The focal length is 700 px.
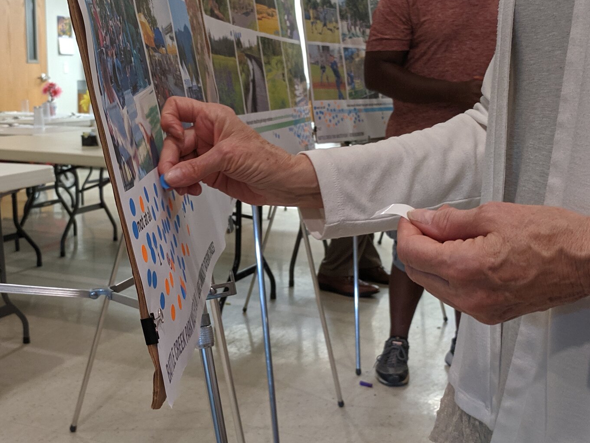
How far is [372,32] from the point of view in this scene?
104 inches

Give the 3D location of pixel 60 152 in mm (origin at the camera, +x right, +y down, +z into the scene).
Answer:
(-1149, -336, 3356)

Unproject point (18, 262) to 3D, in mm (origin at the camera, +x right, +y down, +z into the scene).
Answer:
(-1758, 261, 4312)

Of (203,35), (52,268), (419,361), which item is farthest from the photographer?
(52,268)

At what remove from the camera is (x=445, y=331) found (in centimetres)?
343

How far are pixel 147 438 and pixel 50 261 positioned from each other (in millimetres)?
2394

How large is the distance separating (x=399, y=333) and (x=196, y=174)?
2.10 meters

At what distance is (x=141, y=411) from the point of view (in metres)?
2.49

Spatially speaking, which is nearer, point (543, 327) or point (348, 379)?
point (543, 327)

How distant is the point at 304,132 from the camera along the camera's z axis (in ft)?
7.40

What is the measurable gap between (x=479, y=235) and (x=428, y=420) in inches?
77.3

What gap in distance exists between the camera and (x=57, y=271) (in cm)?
415

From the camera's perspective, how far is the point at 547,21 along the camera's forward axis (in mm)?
786

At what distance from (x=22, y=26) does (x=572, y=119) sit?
972cm

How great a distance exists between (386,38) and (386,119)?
1.02m

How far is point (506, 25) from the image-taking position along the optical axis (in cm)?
83

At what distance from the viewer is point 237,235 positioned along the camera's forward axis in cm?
367

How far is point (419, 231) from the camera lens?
74cm

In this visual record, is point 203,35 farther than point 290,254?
No

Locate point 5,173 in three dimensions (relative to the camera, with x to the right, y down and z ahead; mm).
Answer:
(-1167, -193, 2747)

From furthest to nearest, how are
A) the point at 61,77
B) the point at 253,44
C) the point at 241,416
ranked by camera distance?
the point at 61,77, the point at 241,416, the point at 253,44

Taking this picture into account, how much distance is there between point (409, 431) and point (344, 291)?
1.49 meters

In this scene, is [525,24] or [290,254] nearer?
[525,24]
